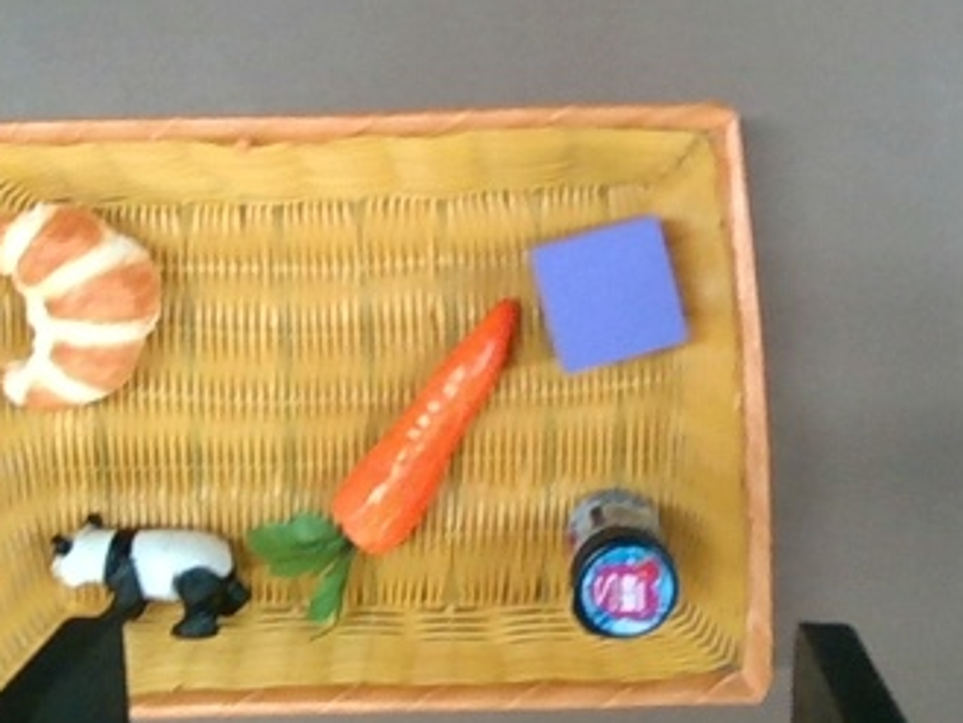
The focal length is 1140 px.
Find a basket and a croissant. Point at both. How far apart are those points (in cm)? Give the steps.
Basket: pixel (329, 250), depth ≈ 58.5 cm
Croissant: pixel (83, 276), depth ≈ 53.6 cm
Offset across the image ≈ 10.9 cm
Depth offset = 58.5 - 53.6 = 4.9 cm
Total distance = sqrt(offset across the image^2 + depth offset^2) = sqrt(10.9^2 + 4.9^2) = 12.0 cm
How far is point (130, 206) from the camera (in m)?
0.580
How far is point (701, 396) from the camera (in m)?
0.559
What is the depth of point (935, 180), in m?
0.591
